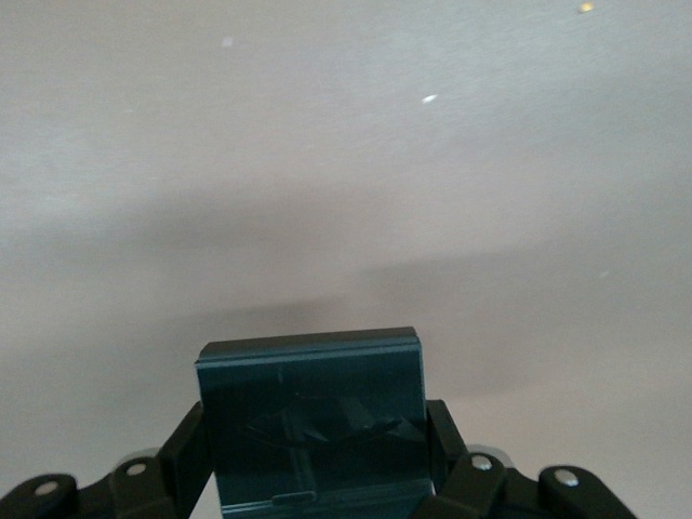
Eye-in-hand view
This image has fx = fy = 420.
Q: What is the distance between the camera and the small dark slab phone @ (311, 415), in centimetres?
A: 13.4
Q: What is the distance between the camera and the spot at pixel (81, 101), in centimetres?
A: 19.4
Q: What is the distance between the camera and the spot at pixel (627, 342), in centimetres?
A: 24.0
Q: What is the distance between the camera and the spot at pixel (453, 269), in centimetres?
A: 22.4
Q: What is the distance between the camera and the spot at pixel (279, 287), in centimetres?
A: 22.2
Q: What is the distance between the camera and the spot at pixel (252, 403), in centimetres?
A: 13.3
